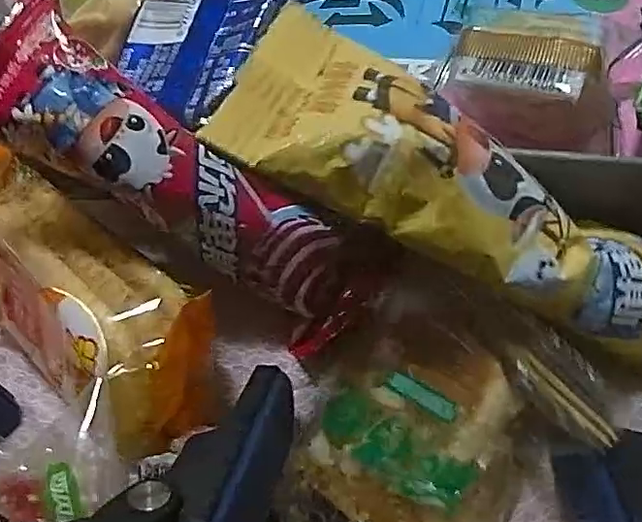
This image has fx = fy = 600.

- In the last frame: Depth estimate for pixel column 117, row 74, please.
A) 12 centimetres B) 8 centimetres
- A) 12 centimetres
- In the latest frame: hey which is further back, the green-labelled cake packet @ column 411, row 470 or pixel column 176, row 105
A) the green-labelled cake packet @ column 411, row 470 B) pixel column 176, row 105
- B) pixel column 176, row 105
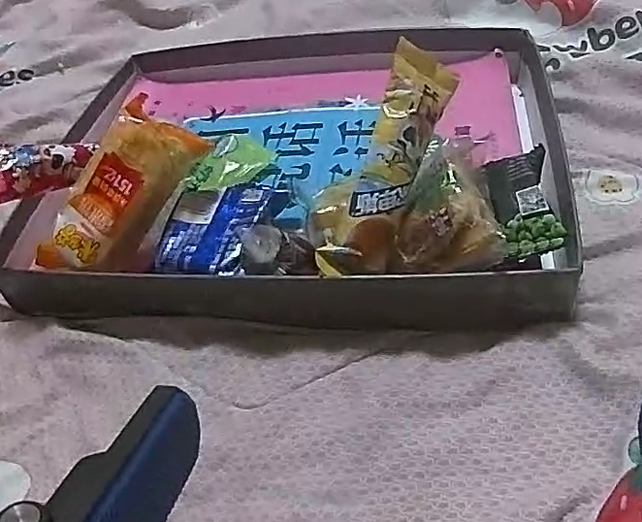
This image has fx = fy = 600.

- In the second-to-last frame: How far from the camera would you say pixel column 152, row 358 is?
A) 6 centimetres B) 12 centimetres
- B) 12 centimetres
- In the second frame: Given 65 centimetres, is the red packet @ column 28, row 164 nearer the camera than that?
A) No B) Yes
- B) Yes
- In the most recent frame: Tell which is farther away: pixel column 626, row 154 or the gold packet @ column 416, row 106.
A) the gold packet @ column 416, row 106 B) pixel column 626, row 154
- B) pixel column 626, row 154
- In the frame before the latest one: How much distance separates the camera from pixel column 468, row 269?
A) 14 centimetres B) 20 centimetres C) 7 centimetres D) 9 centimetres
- D) 9 centimetres
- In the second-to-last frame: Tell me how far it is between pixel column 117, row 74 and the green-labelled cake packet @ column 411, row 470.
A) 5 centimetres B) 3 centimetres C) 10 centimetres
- C) 10 centimetres
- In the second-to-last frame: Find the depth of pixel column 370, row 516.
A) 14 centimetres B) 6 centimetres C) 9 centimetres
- C) 9 centimetres
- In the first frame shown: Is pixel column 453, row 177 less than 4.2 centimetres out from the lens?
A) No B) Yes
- A) No
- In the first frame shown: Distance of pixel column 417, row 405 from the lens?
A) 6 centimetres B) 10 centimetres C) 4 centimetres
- B) 10 centimetres
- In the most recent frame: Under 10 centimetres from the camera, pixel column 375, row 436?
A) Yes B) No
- B) No
